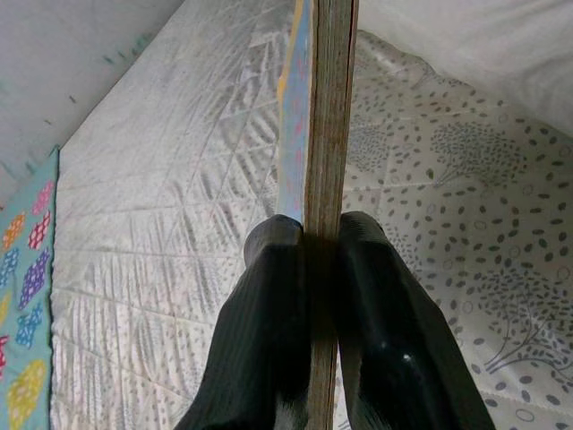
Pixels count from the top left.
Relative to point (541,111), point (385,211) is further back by 0.127 m.
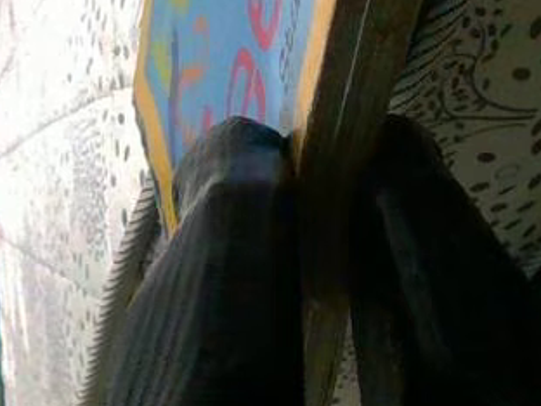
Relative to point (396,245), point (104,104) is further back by 0.338 m.
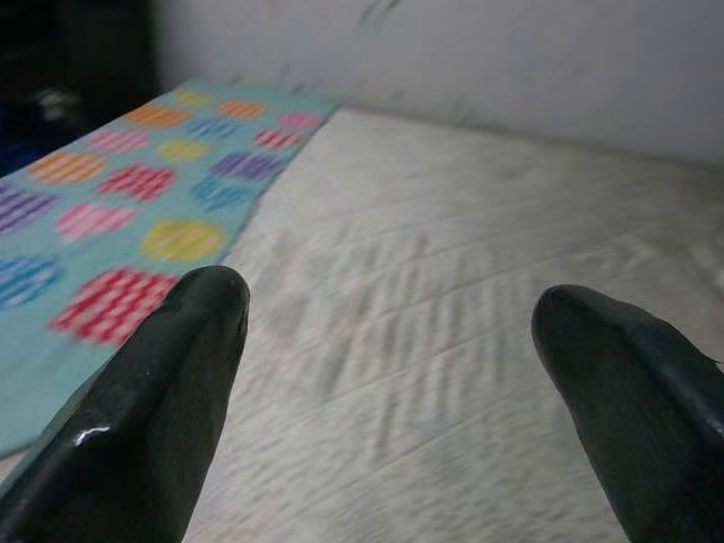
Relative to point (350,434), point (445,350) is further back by 0.122 m.
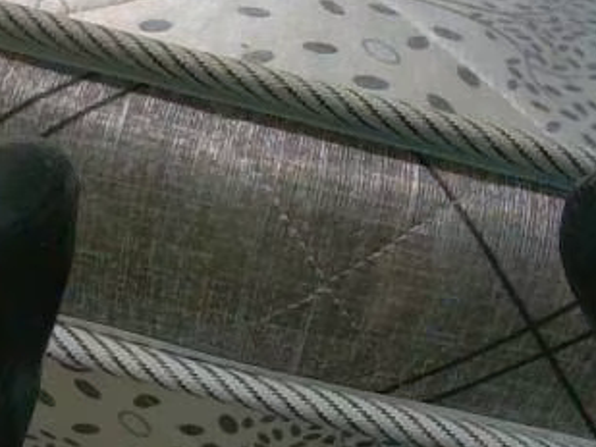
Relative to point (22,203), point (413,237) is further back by 0.101 m.
